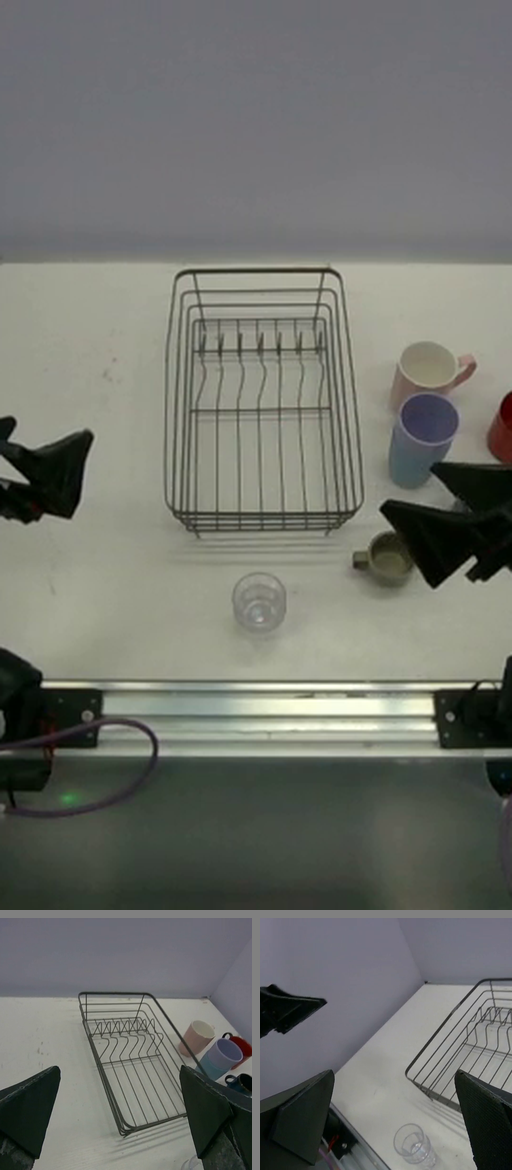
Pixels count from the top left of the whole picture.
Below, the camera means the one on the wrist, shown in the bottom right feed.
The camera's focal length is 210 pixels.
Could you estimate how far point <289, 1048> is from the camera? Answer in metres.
0.778
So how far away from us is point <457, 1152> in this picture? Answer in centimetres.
42.0
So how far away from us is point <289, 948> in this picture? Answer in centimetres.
70.4
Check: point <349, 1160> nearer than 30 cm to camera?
No
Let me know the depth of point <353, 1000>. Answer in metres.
0.882
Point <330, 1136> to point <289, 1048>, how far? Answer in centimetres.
36.7
